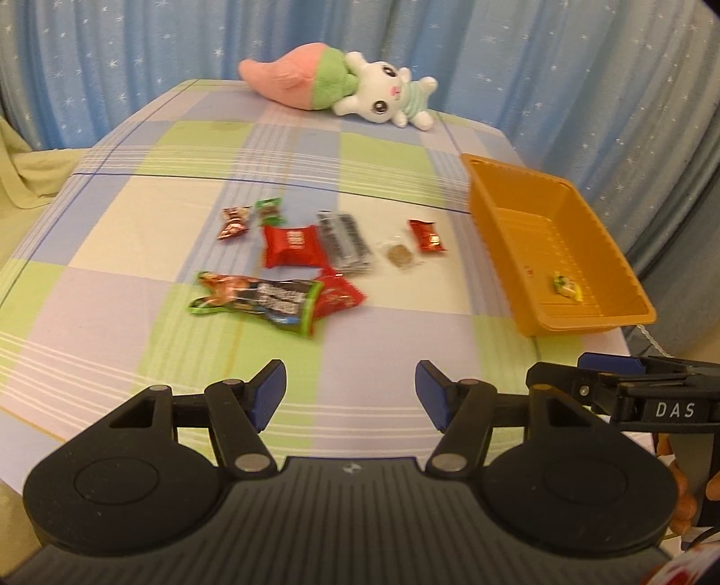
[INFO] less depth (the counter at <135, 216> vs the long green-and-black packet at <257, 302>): the long green-and-black packet
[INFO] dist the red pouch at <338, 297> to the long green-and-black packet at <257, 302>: 2.7 inches
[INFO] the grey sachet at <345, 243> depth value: 13.1 inches
